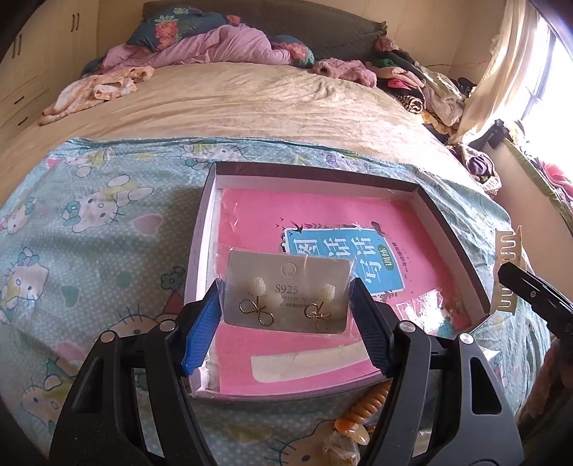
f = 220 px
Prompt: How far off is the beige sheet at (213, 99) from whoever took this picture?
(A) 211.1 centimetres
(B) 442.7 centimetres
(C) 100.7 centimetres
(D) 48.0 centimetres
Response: (D)

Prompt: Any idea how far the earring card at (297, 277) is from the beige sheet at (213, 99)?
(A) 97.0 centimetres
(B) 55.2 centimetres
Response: (B)

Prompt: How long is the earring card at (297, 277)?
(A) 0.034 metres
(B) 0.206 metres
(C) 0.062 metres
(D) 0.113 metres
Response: (C)

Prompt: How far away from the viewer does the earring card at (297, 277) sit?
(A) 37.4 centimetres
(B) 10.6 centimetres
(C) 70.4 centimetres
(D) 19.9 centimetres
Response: (B)

